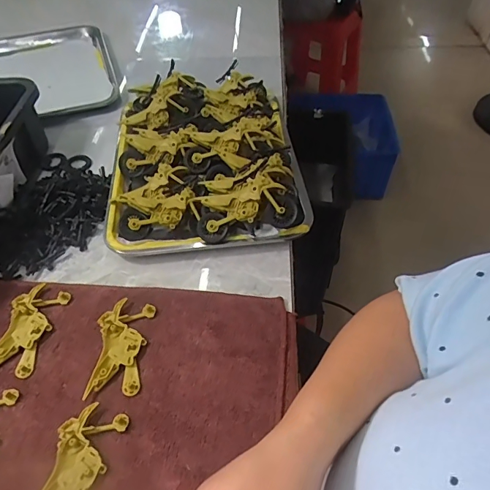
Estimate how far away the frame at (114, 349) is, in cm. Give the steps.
Endpoints: (146, 304), (127, 396)
Real size: about 9.5 cm
Size in pixels = sqrt((146 - 127)^2 + (396 - 304)^2) = 94 px
Focal length: about 410 px
Depth = focal length * real size / size in pixels = 410 * 9.5 / 94 = 41.4 cm
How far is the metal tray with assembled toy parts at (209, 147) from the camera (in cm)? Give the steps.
Endpoints: (106, 214), (313, 214)
Real size: about 29.5 cm
Size in pixels = 313 - 106 = 207 px
Depth = focal length * real size / size in pixels = 410 * 29.5 / 207 = 58.4 cm
